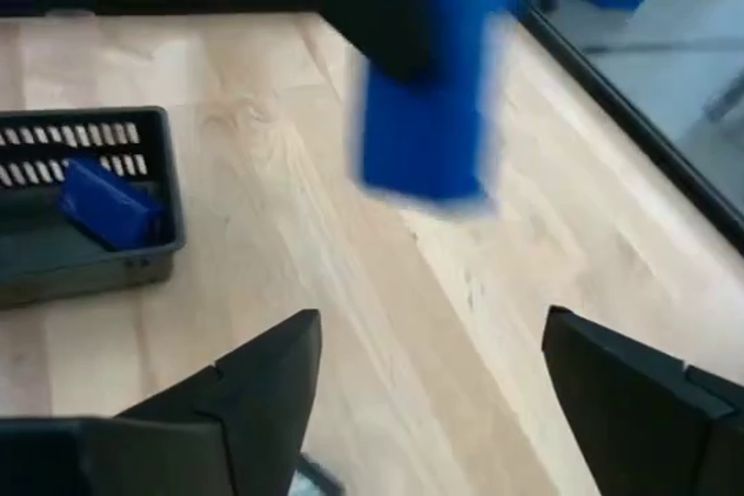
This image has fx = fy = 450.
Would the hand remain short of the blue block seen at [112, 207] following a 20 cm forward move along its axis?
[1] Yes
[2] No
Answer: [2] No
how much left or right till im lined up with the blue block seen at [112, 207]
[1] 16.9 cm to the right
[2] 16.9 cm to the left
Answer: [2] 16.9 cm to the left
